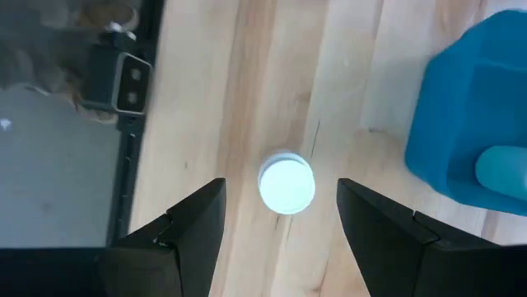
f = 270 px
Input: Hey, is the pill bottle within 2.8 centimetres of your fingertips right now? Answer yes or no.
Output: no
